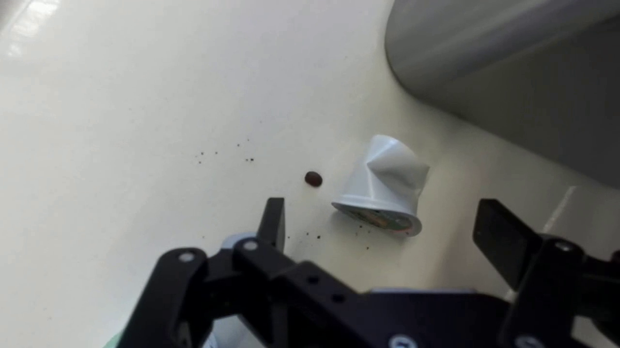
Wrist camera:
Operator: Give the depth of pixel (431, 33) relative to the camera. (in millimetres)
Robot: 170 mm
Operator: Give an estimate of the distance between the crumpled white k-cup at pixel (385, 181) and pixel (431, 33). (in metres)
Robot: 0.075 m
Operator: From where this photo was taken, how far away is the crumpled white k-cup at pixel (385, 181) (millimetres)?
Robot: 184 mm
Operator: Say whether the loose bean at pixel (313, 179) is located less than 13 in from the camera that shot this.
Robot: yes
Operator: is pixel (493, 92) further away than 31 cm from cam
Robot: no
